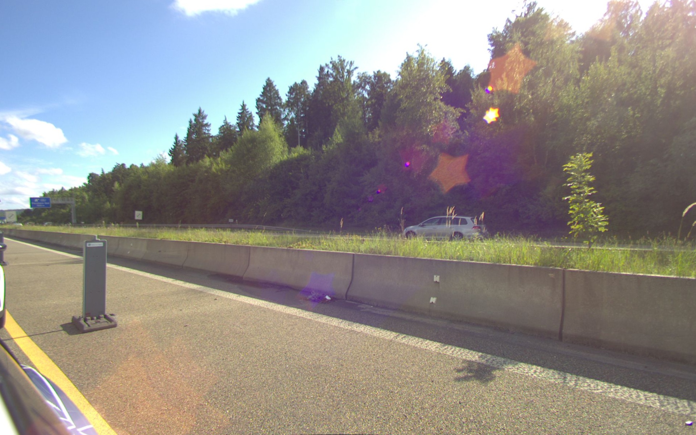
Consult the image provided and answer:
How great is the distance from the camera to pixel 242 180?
45284mm

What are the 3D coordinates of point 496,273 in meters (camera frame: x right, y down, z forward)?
(2.16, 0.78, 5.06)

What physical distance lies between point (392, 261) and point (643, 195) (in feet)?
71.2

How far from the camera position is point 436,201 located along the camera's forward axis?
28.3 meters

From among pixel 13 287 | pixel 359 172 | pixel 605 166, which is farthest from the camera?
pixel 359 172

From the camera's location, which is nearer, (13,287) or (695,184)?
(13,287)

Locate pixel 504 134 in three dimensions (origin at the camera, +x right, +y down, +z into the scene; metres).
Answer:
(10.80, -5.29, 24.07)

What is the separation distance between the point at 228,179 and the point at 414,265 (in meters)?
43.7

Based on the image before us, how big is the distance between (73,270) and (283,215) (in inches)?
1244

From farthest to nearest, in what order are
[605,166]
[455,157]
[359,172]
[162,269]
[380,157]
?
[359,172]
[380,157]
[455,157]
[605,166]
[162,269]

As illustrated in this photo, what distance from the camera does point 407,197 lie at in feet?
101

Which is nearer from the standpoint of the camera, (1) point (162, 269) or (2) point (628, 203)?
(1) point (162, 269)

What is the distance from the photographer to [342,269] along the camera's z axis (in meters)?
7.02

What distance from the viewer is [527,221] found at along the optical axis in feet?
79.2

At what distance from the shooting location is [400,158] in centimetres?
3106

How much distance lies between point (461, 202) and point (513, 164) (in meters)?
5.04

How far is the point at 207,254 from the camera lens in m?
10.7

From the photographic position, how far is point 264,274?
8.52 meters

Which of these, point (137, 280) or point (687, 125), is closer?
point (137, 280)

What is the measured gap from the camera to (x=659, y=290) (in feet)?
12.7

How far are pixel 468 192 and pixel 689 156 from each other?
13.0 m

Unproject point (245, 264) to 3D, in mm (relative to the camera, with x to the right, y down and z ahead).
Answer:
(-2492, 1188, 9279)

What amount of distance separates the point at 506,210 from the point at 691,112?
1051cm
